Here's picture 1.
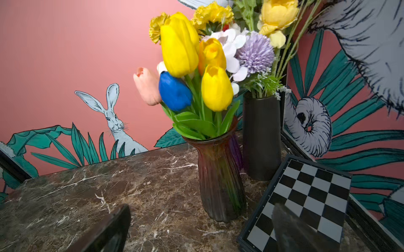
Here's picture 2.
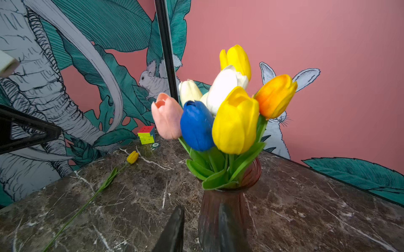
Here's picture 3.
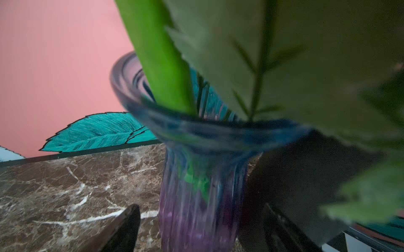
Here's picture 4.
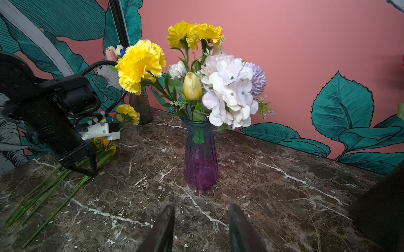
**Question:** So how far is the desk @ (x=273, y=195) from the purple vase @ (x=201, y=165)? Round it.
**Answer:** Just about 0.22 metres.

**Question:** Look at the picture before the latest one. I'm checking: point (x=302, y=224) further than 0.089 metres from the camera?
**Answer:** Yes

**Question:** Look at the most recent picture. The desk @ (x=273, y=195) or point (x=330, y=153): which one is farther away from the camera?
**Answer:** Point (x=330, y=153) is the more distant one.

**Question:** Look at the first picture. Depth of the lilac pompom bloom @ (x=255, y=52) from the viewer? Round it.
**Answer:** I'd estimate 0.20 metres.

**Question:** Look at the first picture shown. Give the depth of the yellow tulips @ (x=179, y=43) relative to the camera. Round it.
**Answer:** It's roughly 0.14 metres from the lens.

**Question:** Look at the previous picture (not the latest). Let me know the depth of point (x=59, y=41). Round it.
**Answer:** About 0.22 metres.

